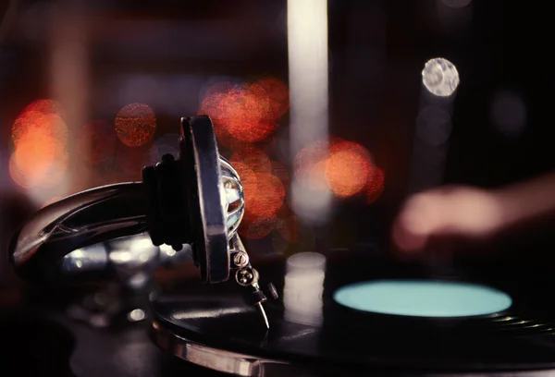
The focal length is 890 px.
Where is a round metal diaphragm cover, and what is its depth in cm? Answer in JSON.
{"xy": [205, 197], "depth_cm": 31.6}
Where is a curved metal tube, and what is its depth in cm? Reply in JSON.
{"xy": [77, 226], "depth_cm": 33.4}
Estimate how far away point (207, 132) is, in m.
0.321
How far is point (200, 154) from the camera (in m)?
0.318
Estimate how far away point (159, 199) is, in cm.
32.6
